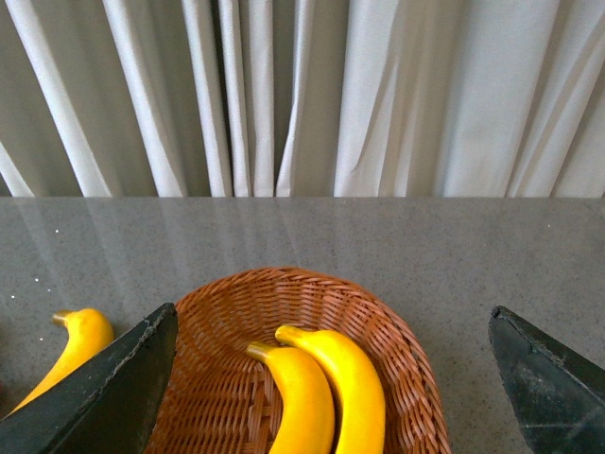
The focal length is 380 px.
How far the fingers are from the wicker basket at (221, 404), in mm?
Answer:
266
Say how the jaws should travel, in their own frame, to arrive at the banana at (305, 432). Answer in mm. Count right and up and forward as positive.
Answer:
(-6, -175, 75)
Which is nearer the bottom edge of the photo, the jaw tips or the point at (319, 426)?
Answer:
the point at (319, 426)
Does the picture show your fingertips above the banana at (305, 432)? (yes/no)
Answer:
yes
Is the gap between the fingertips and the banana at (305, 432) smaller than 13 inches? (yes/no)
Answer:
yes
